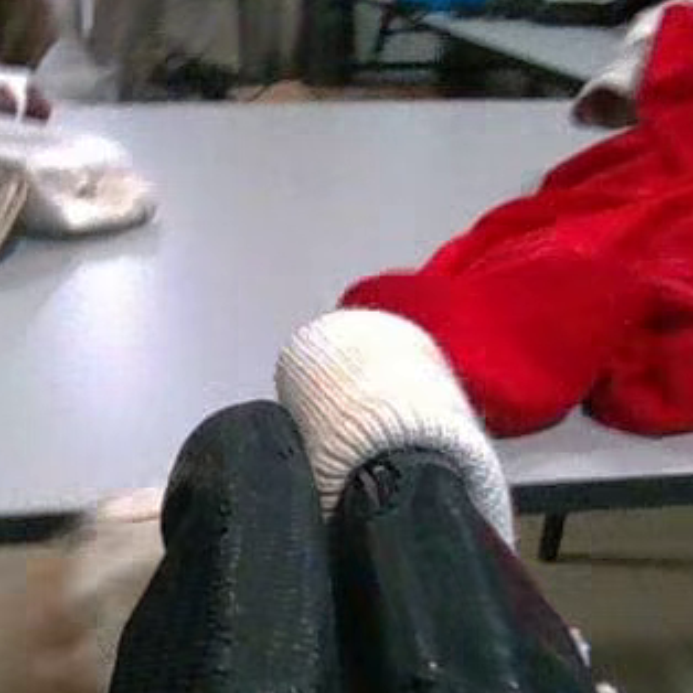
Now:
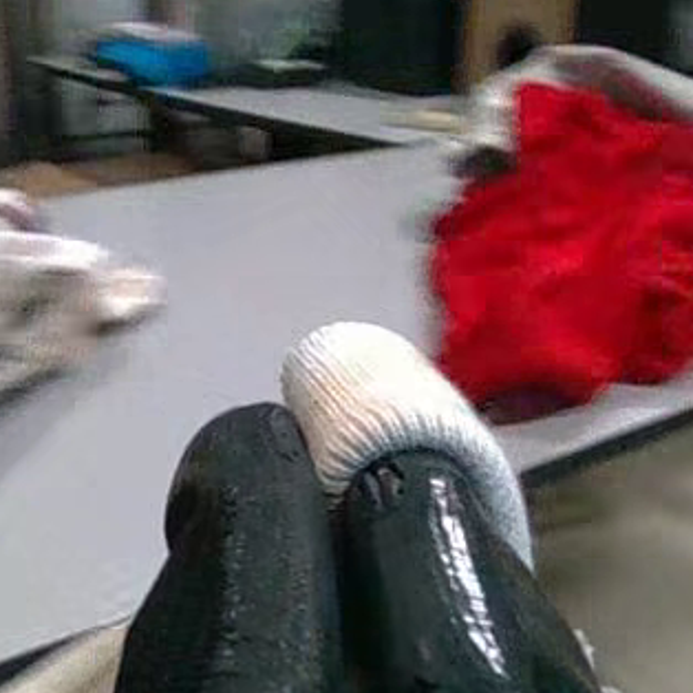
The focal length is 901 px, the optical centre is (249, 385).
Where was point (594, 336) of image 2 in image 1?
[521, 346]
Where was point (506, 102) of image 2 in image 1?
[652, 30]
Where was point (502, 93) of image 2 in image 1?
[654, 19]
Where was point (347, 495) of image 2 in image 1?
on the gripper
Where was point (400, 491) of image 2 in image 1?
on the gripper
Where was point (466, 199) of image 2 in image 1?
[570, 154]
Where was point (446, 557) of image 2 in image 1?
on the gripper
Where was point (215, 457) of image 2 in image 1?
on the gripper
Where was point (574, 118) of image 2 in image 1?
out of view
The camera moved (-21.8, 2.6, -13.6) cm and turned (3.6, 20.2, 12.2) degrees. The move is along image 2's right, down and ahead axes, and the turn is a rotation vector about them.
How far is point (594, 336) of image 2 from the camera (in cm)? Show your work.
Match in image 1: (521, 346)
Lens distortion: small
With the camera's turn undone = (521, 346) rotated by (-3.6, -20.2, -12.2) degrees = (190, 382)
Parallax in x = 190 - 594 = -404 px
Pixels from centre = 190 - 249 = -59 px
Depth = (focal length · move right - pixels from centre · move ahead) / parallax = (901 · (-21.8) - (-59) · (-13.6)) / (-404) = (-19641.8 - 802.4) / (-404) = -20444.2 / (-404) = 50.6 cm
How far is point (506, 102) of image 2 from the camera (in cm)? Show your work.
Match in image 1: (652, 30)
Lens distortion: small
With the camera's turn undone = (652, 30) rotated by (-3.6, -20.2, -12.2) degrees = (239, 79)
Parallax in x = 239 - 506 = -267 px
Pixels from centre = 239 - 249 = -10 px
Depth = (focal length · move right - pixels from centre · move ahead) / parallax = (901 · (-21.8) - (-10) · (-13.6)) / (-267) = (-19641.8 - 136) / (-267) = -19777.8 / (-267) = 74.1 cm
